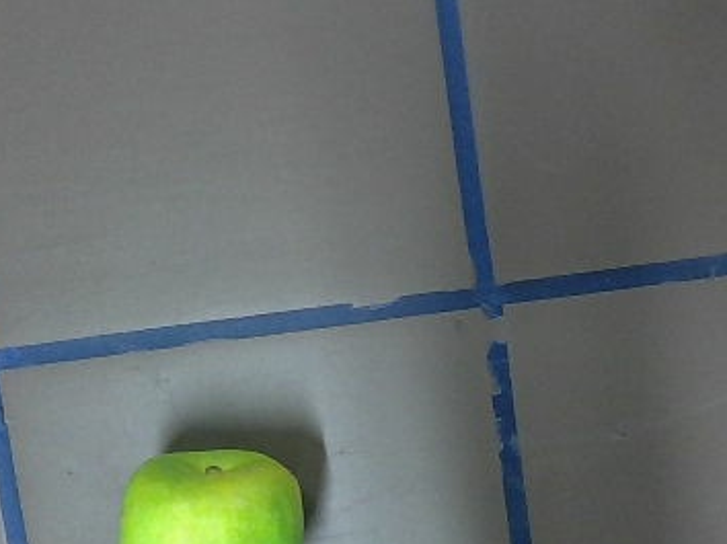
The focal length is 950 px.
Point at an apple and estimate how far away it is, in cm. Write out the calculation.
Position in the image: (212, 530)
Edge pixels: (122, 540), (300, 540)
Size in pixels = 300 - 122 = 178 px
Actual size: about 7.3 cm
Distance = focal length * actual size / size in pixels = 950 * 7.3 / 178 = 39.0 cm
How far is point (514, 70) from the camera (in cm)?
42.5
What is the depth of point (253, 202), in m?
0.435
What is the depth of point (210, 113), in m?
0.431
